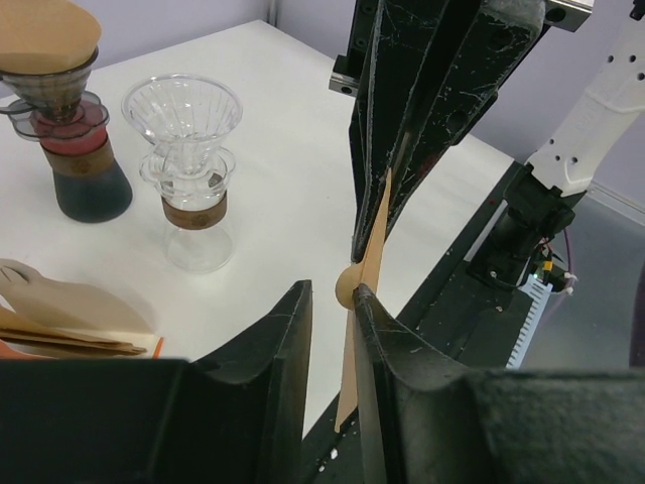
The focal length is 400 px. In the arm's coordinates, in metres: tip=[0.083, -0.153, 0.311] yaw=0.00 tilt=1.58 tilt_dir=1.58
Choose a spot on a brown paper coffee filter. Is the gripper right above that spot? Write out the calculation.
Brown paper coffee filter: pixel (47, 35)
Where the gripper would land: (281, 466)
Error right in the image ≈ -0.258 m
Error up in the image ≈ 0.295 m
Image right, in the arm's axes = (cos(yaw), sin(yaw)) = (cos(0.00), sin(0.00)) = (1.000, 0.000)
Image up, in the arm's axes = (-sin(yaw), cos(yaw)) = (0.000, 1.000)
Move = error right × image right + error up × image up = -0.258 × (1.000, 0.000) + 0.295 × (0.000, 1.000) = (-0.258, 0.295) m
New position = tip + move = (0.083, -0.153) + (-0.258, 0.295) = (-0.175, 0.142) m
Distance to move = √((-0.258)² + 0.295²) = 0.392 m
Lined up (within 0.02 m)? 0.392 ≥ 0.02, so no
